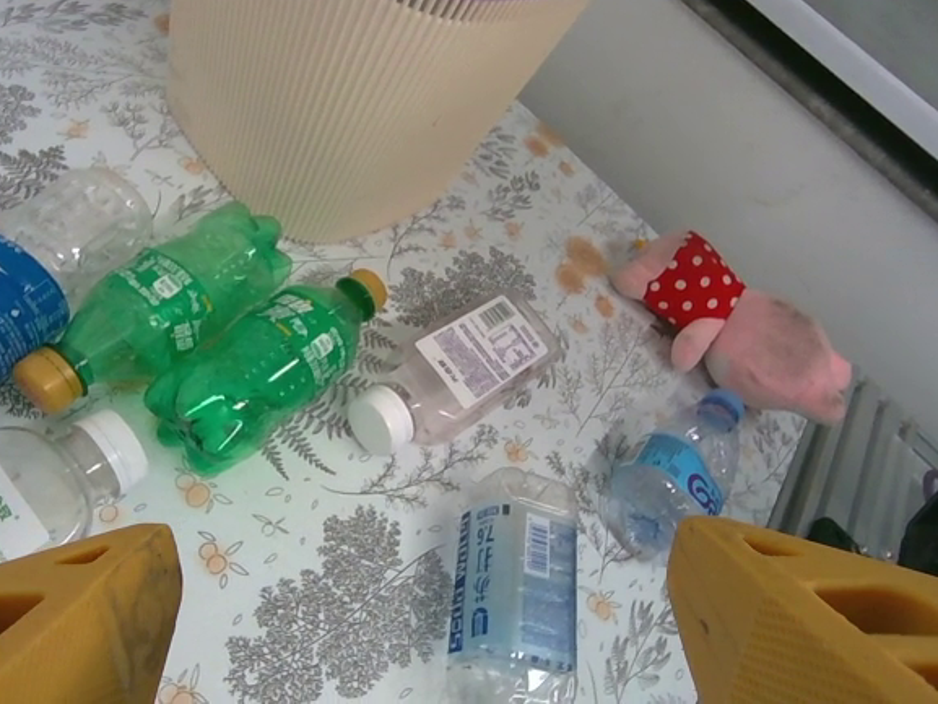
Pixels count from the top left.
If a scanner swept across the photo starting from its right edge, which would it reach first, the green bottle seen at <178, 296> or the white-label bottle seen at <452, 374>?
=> the white-label bottle
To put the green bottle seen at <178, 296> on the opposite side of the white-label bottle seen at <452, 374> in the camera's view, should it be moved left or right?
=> right
